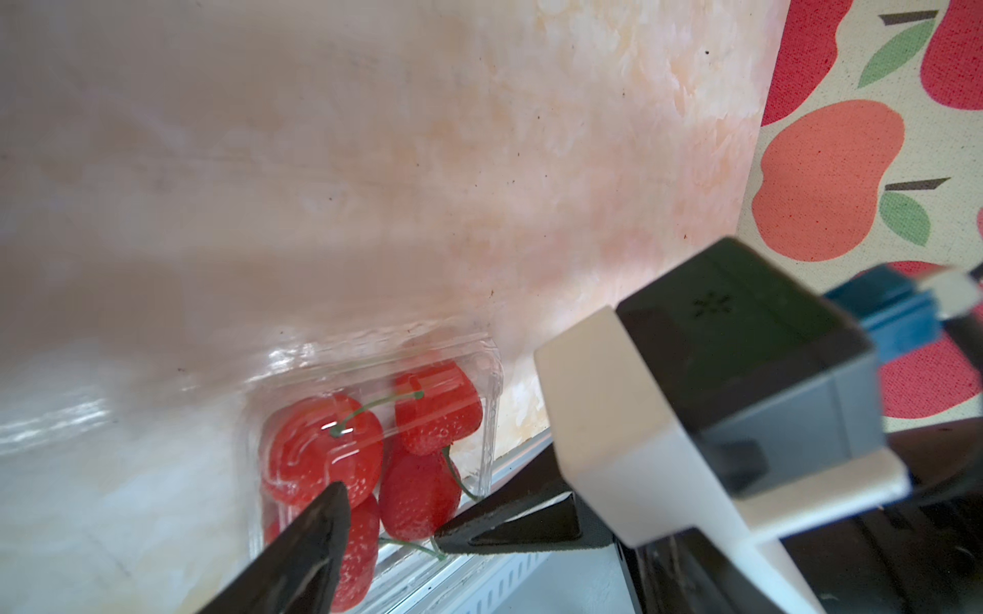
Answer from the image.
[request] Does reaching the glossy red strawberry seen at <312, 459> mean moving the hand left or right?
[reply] left
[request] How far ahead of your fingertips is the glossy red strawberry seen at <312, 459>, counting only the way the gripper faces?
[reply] roughly 1.3 cm
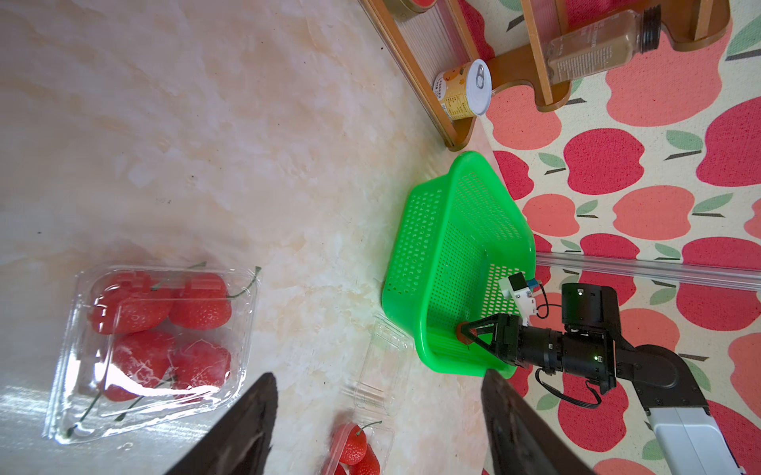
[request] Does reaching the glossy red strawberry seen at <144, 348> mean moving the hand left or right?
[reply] left
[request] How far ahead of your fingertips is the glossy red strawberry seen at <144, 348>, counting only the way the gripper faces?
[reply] roughly 6.0 cm
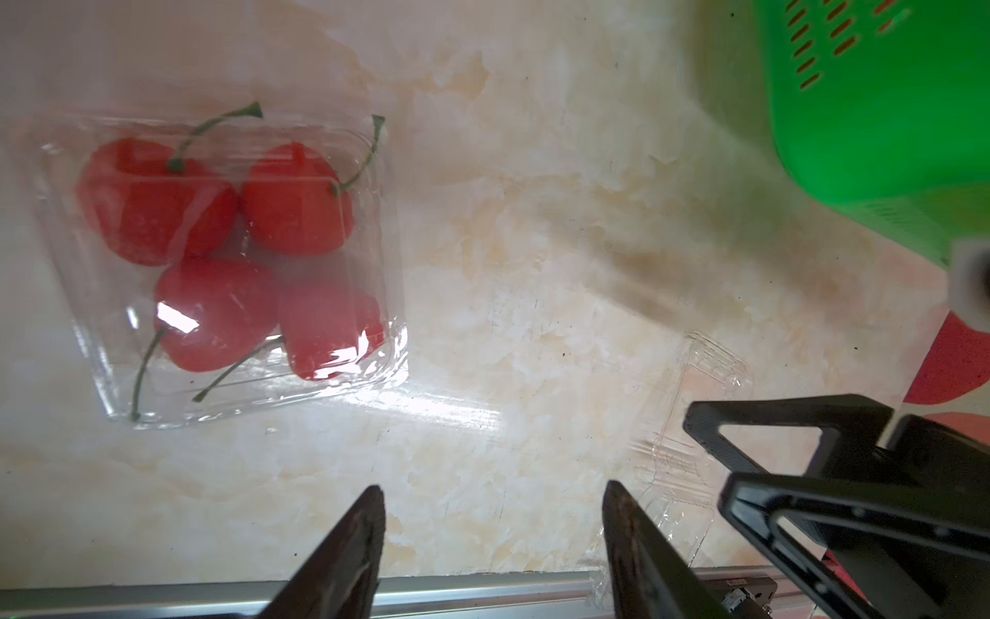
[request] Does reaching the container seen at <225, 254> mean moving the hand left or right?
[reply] left
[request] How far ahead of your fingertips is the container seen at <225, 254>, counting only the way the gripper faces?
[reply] roughly 5.9 cm
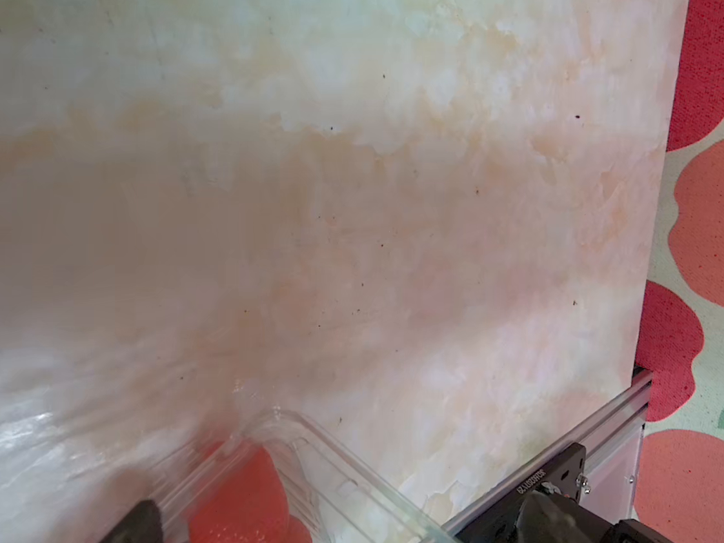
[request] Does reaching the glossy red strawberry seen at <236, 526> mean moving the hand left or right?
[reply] left
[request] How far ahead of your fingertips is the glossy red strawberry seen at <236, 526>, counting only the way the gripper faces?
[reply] roughly 4.9 cm
